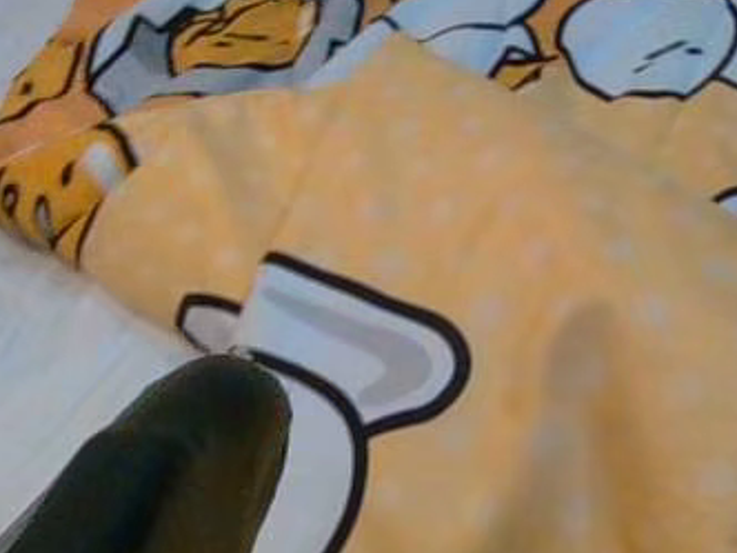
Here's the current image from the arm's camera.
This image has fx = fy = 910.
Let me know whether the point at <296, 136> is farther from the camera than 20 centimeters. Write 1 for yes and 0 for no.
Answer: 1
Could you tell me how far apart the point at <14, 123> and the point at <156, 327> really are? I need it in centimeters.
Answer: About 21.6 centimeters
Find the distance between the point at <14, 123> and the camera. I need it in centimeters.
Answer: About 54.0 centimeters
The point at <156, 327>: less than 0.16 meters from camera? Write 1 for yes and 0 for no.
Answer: 0
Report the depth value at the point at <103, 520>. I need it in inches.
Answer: About 2.7 inches
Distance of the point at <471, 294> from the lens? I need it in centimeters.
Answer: About 28.9 centimeters
